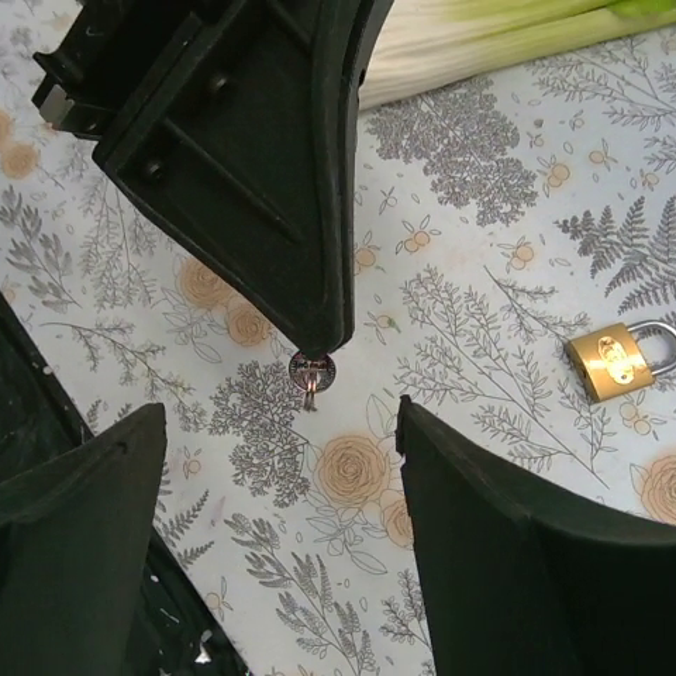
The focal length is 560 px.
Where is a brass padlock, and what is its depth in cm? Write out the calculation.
Location: (610, 362)
Opposite edges: (617, 324), (641, 388)
Span in the image = √((641 - 617)² + (388 - 324)²) = 68 px
Physical span ≈ 3.6 cm
Distance = focal length · physical span / span in the image = 560 · 3.6 / 68 = 29.6 cm
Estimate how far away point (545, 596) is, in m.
0.07
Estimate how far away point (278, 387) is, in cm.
32.6
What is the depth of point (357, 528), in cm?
30.0
